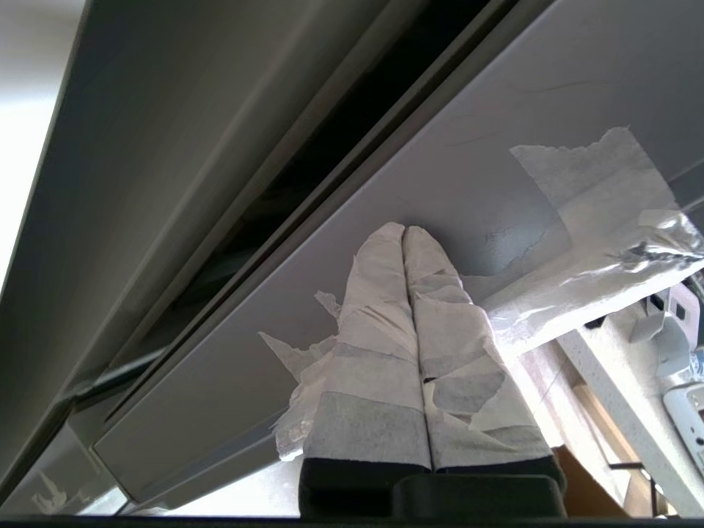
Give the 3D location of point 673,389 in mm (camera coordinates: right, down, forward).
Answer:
(521, 204, 770)

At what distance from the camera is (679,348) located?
0.822 meters

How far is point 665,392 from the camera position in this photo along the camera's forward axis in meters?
0.783

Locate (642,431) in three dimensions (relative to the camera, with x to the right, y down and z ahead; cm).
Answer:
(43.9, 25.4, 71.9)

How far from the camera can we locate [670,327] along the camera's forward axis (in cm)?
84.7

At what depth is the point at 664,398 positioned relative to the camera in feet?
2.550

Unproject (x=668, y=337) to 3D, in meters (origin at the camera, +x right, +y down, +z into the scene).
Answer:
(0.562, 0.131, 0.846)

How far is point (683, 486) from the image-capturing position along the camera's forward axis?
0.707 m

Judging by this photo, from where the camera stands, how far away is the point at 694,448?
759 mm

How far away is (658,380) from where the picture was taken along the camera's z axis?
31.11 inches

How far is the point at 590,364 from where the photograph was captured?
0.732 metres

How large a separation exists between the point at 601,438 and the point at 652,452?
1889 millimetres

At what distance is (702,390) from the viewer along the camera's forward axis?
2.612ft
